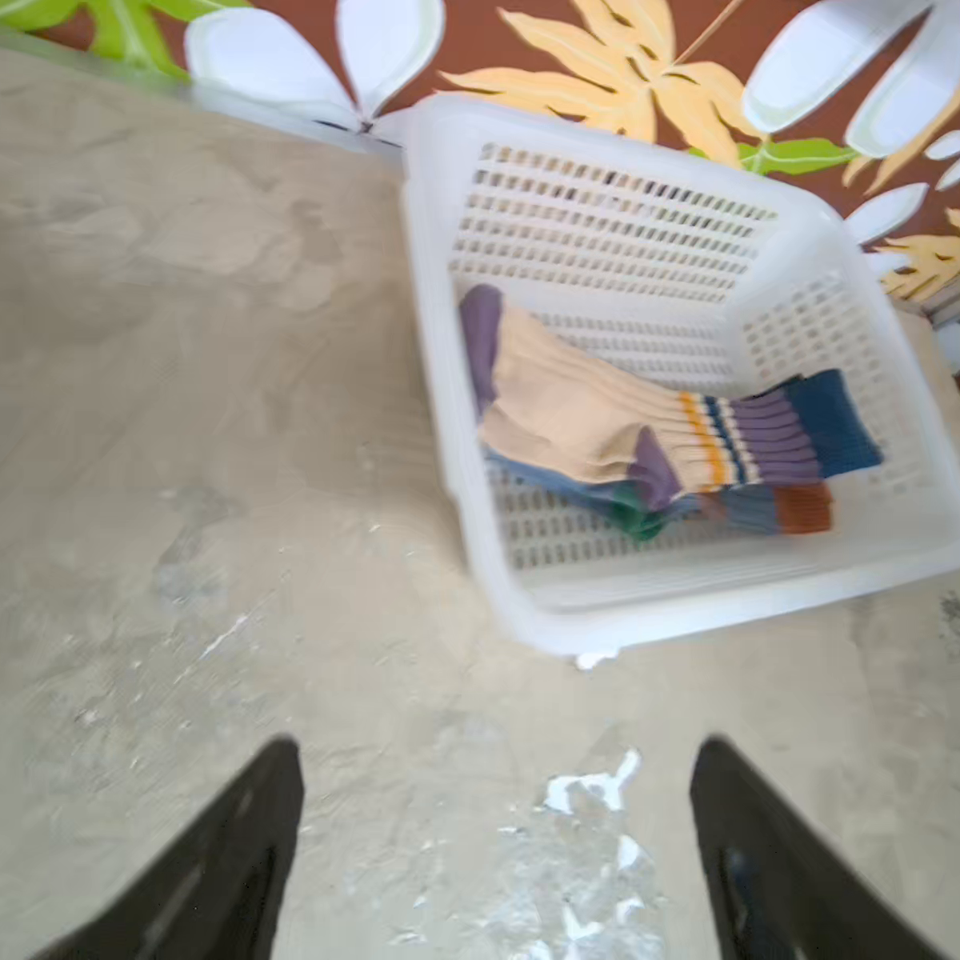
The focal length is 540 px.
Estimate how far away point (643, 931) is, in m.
0.28
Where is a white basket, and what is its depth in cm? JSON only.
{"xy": [682, 265], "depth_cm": 41.2}
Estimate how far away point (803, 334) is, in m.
0.42
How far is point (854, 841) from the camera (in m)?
0.35
